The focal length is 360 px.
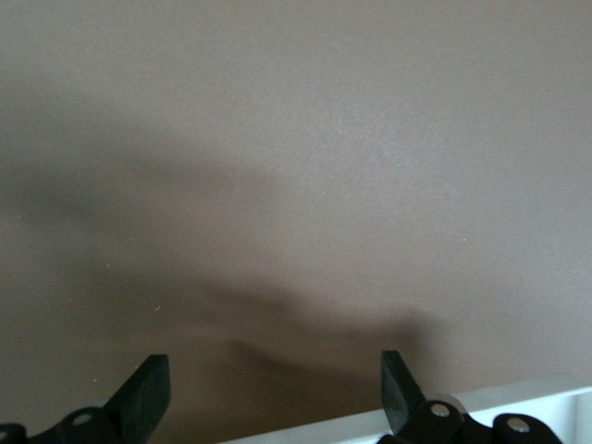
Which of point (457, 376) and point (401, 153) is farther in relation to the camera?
point (457, 376)

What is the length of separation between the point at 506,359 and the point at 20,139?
30.1 cm

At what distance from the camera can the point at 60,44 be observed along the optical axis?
15.8 cm

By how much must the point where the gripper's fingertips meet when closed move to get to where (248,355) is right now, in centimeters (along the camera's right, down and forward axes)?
(-1.8, 1.2, 4.0)

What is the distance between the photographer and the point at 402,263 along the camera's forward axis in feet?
0.679

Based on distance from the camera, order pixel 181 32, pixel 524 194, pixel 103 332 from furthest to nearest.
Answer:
pixel 524 194
pixel 103 332
pixel 181 32

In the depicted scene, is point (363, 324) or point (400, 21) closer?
point (400, 21)

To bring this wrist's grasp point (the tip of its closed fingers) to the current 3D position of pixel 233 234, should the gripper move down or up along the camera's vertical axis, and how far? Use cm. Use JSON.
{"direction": "up", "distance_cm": 5.8}

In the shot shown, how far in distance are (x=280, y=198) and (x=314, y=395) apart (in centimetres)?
12.2

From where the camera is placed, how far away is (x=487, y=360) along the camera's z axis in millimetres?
231

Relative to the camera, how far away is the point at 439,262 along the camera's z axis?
211 millimetres

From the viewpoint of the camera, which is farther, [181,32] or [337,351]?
[337,351]

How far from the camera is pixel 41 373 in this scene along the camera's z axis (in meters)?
0.187

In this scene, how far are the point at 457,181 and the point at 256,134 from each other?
0.115 m

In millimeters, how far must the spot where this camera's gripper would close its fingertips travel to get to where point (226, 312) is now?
46

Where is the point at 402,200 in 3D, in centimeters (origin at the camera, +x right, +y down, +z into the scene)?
(5.8, -1.4, 19.9)

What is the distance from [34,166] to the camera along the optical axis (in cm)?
16.6

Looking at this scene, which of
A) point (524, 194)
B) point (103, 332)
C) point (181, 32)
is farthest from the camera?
point (524, 194)

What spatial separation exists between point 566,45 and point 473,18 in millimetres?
58

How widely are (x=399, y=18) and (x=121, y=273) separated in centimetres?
19.1

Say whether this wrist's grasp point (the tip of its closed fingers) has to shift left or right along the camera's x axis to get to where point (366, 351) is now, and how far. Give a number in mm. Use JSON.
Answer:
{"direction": "right", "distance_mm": 51}

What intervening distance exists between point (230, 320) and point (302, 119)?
0.374 ft

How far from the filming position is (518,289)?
22.4 cm

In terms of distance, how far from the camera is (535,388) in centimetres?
19.2

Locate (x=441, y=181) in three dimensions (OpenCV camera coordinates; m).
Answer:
(0.080, -0.025, 0.201)

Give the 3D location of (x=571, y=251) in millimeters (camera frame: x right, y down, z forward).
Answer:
(172, 16, 224)

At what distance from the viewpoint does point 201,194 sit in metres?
0.181
